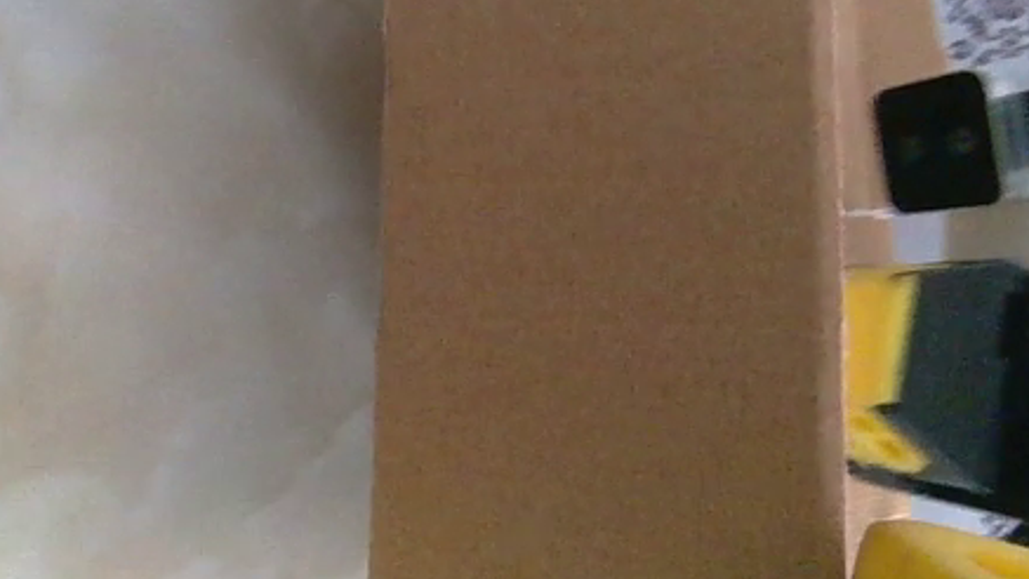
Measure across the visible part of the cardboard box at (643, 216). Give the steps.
Physical span ≈ 4.7 cm
Endpoints: (384, 216), (839, 216)
Apparent span = 839 − 384 = 455 px
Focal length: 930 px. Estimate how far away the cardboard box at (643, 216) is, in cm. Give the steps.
Depth = focal length × physical span ÷ apparent span = 930 × 4.7 ÷ 455 = 9.6 cm
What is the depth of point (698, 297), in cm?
9.5
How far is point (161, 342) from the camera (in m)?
0.15
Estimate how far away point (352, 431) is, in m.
0.18
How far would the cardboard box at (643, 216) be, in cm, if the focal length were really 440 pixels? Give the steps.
Depth = focal length × physical span ÷ apparent span = 440 × 4.7 ÷ 455 = 4.5 cm
